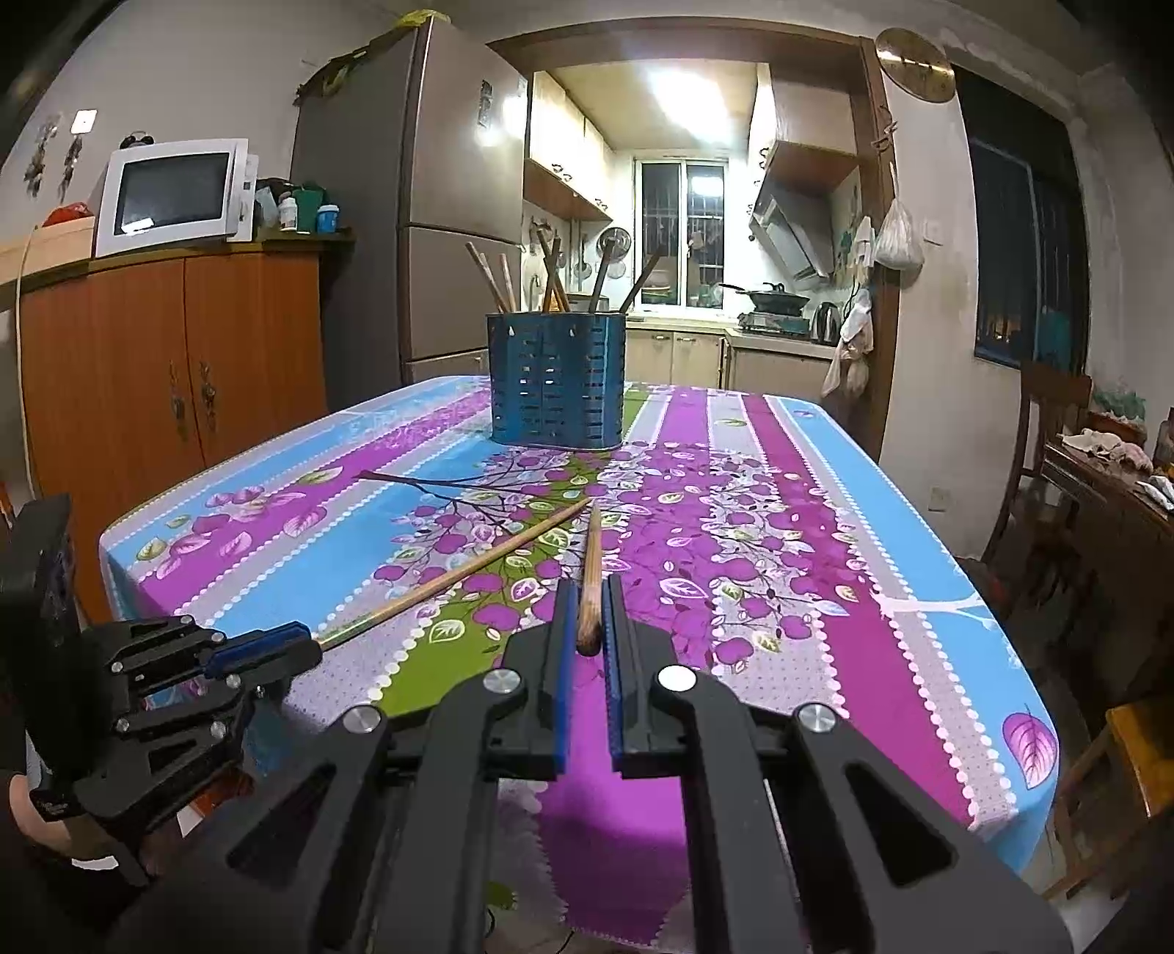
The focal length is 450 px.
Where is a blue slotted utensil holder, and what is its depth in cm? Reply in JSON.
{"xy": [556, 369], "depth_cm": 43.3}
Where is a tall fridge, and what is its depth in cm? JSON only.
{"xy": [417, 147], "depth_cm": 81.7}
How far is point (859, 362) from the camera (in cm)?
134.7
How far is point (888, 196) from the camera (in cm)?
104.3
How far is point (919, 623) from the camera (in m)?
0.20
